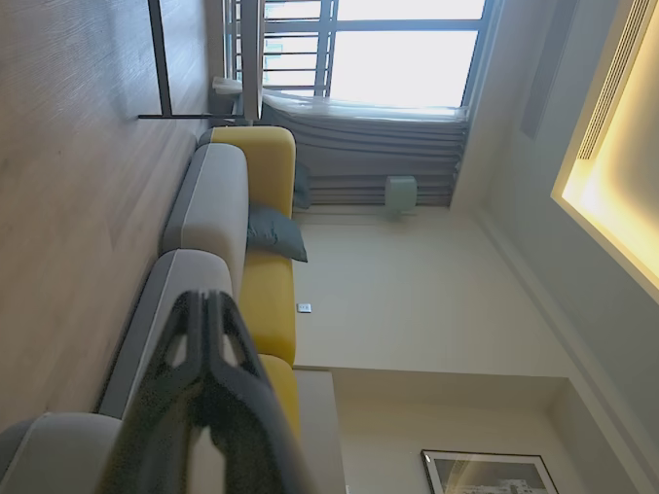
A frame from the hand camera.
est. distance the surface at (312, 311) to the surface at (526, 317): 131 cm
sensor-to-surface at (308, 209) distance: 414 cm
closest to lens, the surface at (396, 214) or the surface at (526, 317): the surface at (526, 317)
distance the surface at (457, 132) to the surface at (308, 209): 130 cm
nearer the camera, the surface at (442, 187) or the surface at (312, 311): the surface at (312, 311)
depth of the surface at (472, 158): 404 cm
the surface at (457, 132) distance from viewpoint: 400 cm
